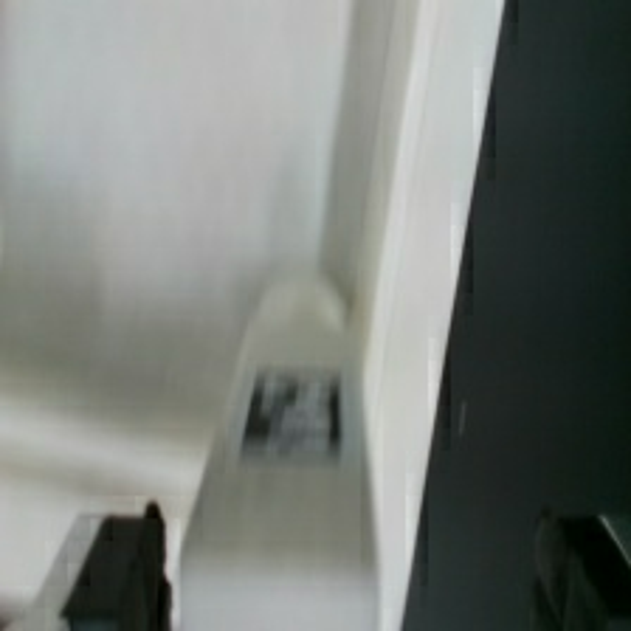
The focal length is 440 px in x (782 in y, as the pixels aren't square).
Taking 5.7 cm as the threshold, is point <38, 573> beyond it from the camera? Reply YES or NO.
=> YES.
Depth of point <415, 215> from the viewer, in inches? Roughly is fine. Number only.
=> 6
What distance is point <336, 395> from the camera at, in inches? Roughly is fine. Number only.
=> 4
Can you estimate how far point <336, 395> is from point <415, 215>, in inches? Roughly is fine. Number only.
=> 2
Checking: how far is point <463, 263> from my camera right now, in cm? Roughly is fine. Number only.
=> 18
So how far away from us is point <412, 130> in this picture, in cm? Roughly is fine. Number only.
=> 14
